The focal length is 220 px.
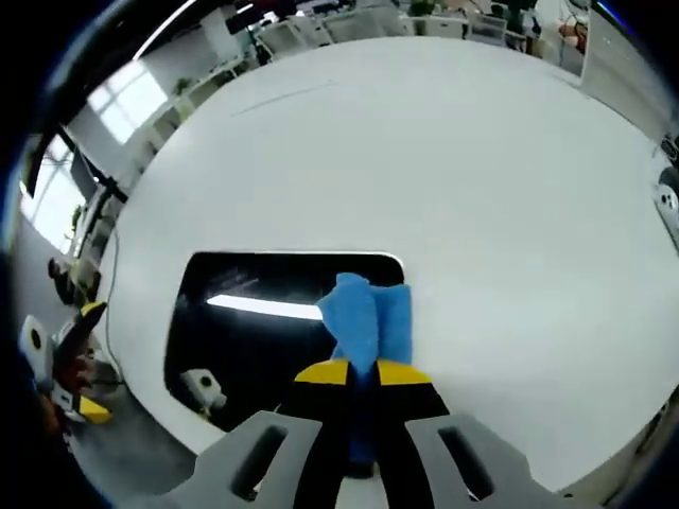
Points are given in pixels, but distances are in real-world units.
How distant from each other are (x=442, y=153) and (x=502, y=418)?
9.24 inches

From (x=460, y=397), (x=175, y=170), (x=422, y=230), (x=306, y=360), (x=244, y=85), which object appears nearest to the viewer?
(x=460, y=397)

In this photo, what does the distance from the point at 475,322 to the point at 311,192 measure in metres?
0.179

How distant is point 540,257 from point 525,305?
4.5 cm

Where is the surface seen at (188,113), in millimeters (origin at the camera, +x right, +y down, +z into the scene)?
(-2539, -2265, 2203)

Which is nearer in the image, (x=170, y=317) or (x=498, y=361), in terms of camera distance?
(x=498, y=361)

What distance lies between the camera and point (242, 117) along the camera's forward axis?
14.44 inches

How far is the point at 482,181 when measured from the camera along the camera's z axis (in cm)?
17.1

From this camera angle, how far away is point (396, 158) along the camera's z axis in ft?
0.664

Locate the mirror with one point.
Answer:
(228, 330)

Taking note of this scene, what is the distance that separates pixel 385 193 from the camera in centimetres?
18.6

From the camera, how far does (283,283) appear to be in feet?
0.541

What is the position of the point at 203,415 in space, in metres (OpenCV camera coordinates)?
(-0.132, 0.138, 0.129)

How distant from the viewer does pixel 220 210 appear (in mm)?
232

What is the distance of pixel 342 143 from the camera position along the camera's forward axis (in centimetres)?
23.1

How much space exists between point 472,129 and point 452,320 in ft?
0.723

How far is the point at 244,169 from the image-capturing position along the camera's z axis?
0.258 metres

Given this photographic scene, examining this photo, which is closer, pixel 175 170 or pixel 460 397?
pixel 460 397
